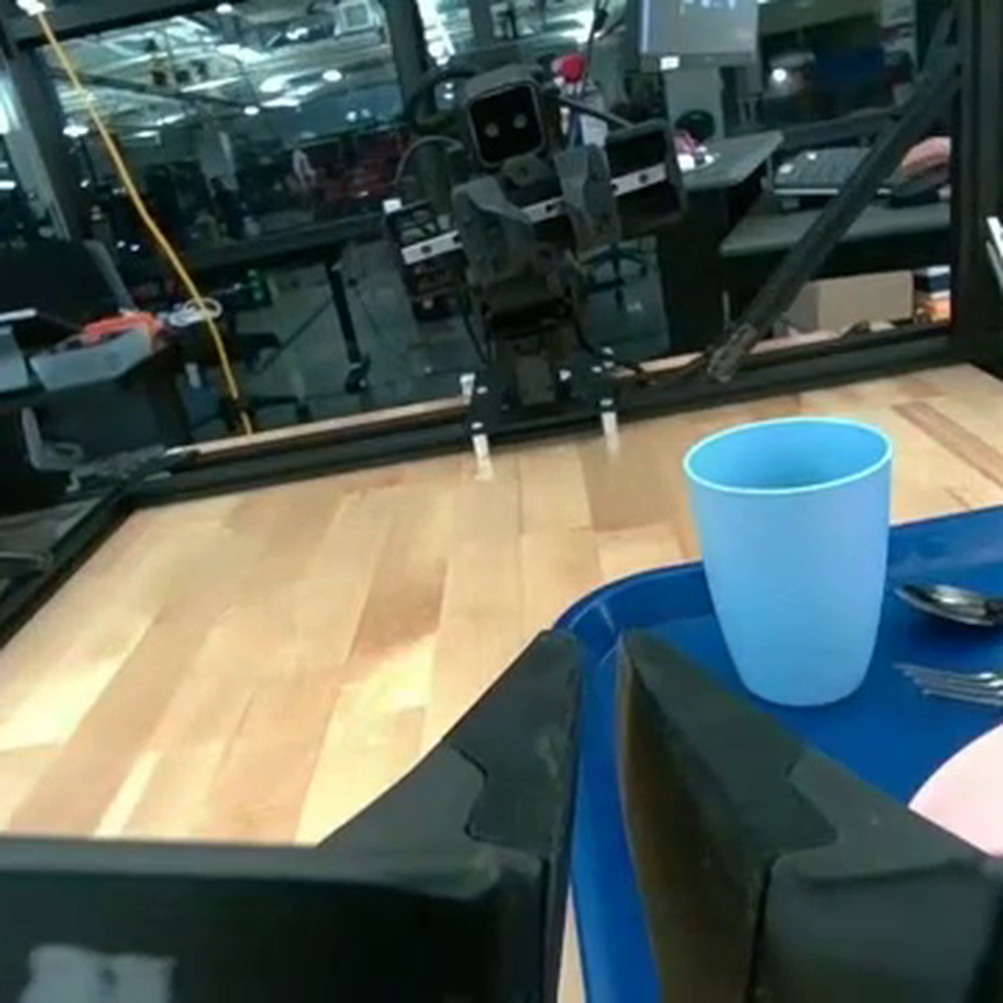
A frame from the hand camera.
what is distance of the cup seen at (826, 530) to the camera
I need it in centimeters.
32.5 centimeters
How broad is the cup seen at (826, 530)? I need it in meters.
0.067 meters
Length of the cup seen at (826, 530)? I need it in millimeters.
116 millimeters
